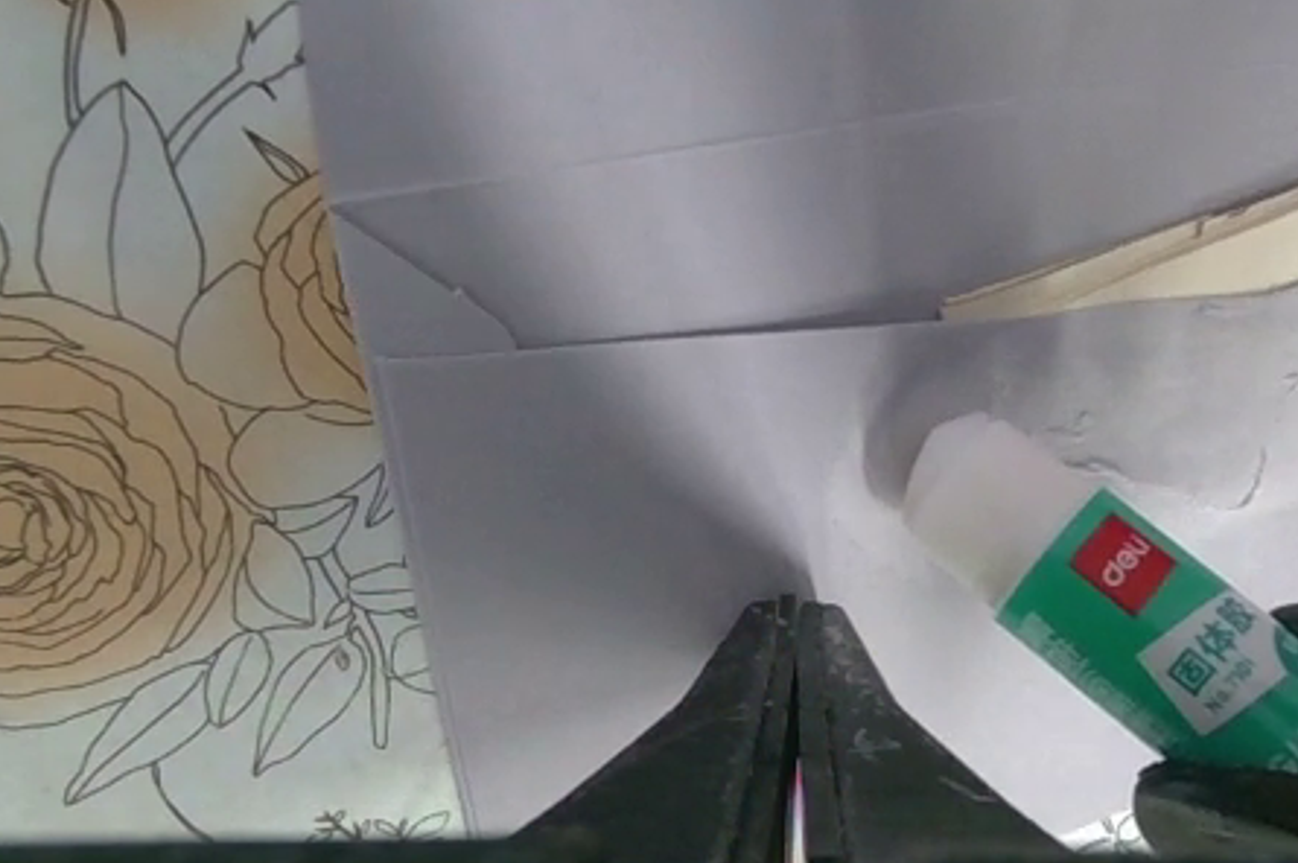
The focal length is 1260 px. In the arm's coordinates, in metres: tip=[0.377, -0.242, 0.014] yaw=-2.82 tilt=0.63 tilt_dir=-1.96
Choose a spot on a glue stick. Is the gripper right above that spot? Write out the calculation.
Glue stick: pixel (1165, 645)
Going straight down, the gripper lands at: (784, 616)
Gap right in the picture ≈ 0.027 m
Gap up in the picture ≈ 0.009 m (measured in the arm's xy plane; from this camera angle, the point appears below the landing spot)
Picture right, in the arm's axes = (cos(yaw), sin(yaw)) = (cos(-2.82), sin(-2.82)) = (-0.949, -0.316)
Picture up, in the arm's axes = (-sin(yaw), cos(yaw)) = (0.316, -0.949)
Move = gap right * picture right + gap up * picture up = 0.027 * (-0.949, -0.316) + 0.009 * (0.316, -0.949) = (-0.023, -0.017) m
Goal = tip + move = (0.377, -0.242) + (-0.023, -0.017) = (0.354, -0.259) m
Distance to move = sqrt((-0.023)^2 + (-0.017)^2) = 0.029 m
Lined up (within 0.02 m)? 0.029 >= 0.02, so no
